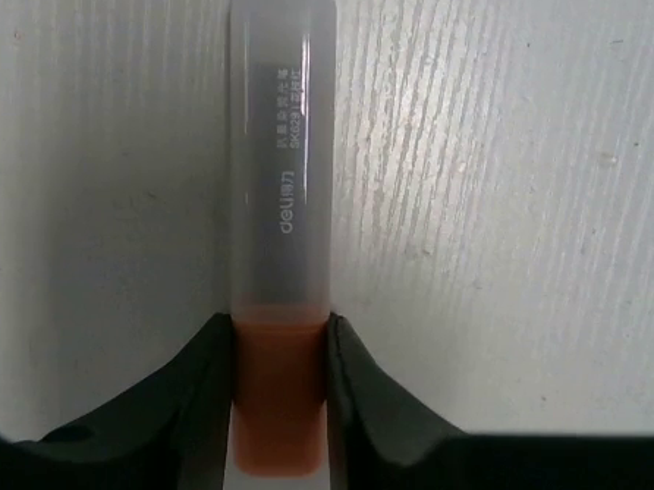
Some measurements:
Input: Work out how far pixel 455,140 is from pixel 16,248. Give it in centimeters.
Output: About 11.2 centimeters, straight-line.
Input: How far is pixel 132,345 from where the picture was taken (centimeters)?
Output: 14.7 centimeters.
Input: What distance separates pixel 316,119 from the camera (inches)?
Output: It's 5.1 inches away.
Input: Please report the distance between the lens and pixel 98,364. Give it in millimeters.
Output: Maybe 147 millimeters.
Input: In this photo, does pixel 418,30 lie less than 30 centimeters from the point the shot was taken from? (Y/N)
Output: Y.
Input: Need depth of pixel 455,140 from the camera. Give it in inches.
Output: Its depth is about 5.6 inches.
